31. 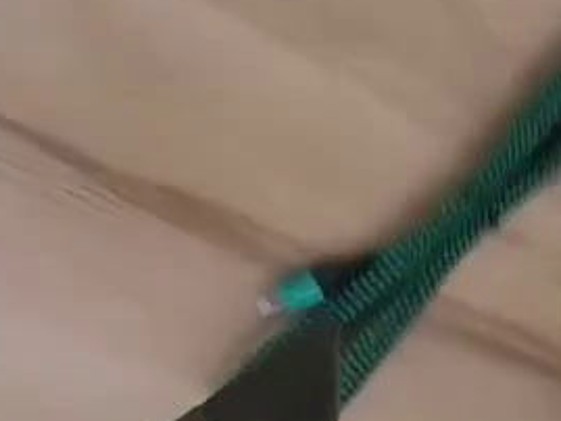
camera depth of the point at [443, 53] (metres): 0.180
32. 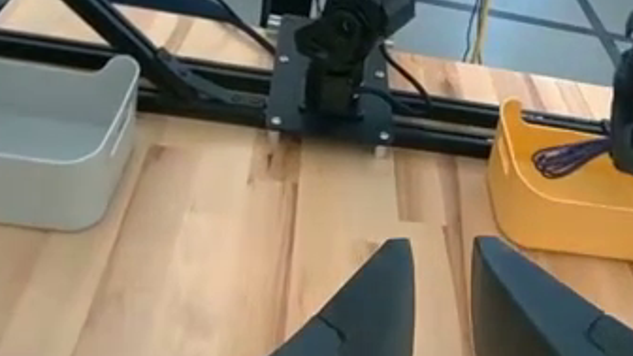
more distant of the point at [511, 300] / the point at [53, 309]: point at [53, 309]
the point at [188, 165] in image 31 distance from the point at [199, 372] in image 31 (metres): 0.057
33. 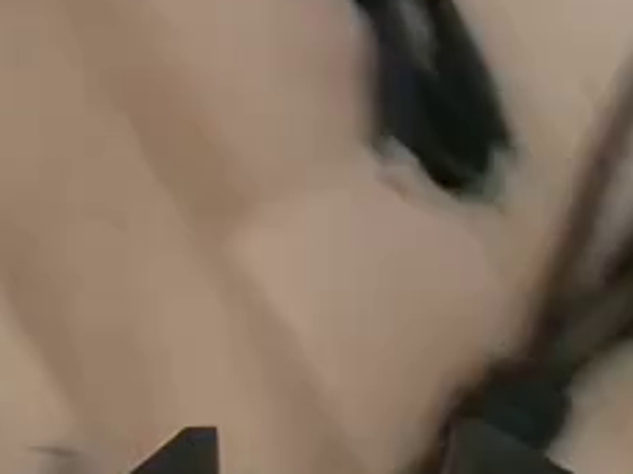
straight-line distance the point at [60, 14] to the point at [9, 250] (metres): 0.051
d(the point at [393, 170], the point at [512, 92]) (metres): 0.025
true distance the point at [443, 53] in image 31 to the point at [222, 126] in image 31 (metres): 0.062
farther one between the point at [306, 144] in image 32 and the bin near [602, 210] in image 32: point at [306, 144] in image 32
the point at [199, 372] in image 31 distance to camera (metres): 0.190
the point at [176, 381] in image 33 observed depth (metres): 0.181
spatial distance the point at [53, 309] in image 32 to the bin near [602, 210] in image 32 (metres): 0.427
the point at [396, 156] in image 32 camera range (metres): 0.608
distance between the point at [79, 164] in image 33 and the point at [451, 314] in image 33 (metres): 0.082
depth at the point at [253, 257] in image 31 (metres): 0.185
